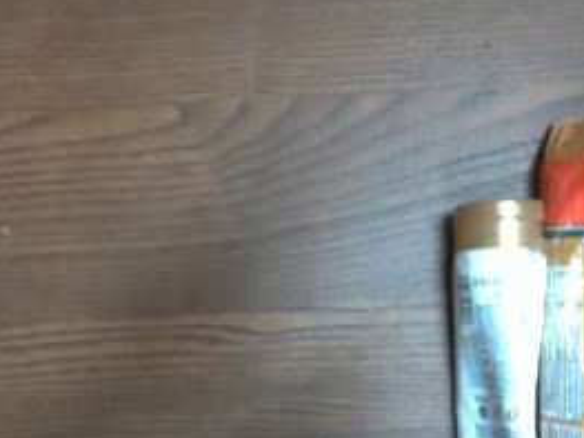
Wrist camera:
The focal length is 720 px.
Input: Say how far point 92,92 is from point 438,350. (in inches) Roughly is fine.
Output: About 10 inches.
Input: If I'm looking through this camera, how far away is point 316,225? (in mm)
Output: About 417 millimeters.
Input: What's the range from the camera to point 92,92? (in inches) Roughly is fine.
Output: About 17 inches.
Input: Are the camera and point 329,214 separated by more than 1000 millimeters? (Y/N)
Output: N.
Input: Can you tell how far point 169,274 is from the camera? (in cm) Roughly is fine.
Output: About 42 centimeters.
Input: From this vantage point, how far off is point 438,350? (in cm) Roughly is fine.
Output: About 40 centimeters.
